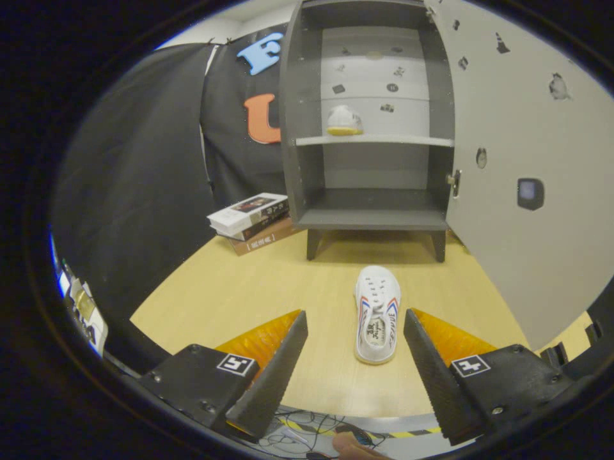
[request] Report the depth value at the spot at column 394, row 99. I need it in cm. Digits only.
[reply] 49.9
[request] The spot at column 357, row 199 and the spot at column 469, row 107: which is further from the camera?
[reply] spot at column 357, row 199
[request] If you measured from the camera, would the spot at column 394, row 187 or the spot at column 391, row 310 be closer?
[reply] spot at column 391, row 310
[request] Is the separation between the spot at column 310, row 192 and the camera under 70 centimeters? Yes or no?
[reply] Yes.
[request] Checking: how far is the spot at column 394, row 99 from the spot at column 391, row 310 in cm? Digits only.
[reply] 67.5
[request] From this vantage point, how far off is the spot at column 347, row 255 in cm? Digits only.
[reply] 54.2
